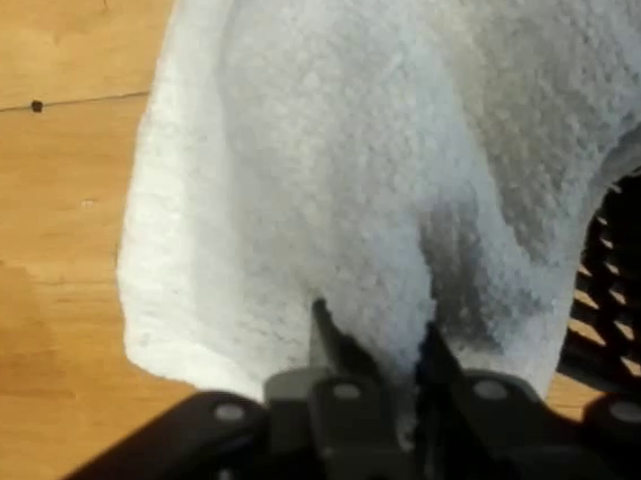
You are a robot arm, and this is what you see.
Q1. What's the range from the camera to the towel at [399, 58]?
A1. 0.130 m

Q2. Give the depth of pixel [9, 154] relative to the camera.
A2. 0.362 m

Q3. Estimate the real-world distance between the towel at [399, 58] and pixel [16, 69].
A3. 0.259 m

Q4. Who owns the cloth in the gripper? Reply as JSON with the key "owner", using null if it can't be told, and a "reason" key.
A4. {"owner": null, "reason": "The photo doesn't show who owns the cloth."}

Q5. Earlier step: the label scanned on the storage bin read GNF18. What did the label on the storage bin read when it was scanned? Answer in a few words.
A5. It read GNF18.

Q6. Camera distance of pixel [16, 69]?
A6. 0.343 m

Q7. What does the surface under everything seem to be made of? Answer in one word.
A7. Wood

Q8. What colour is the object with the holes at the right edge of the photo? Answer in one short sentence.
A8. It is black.

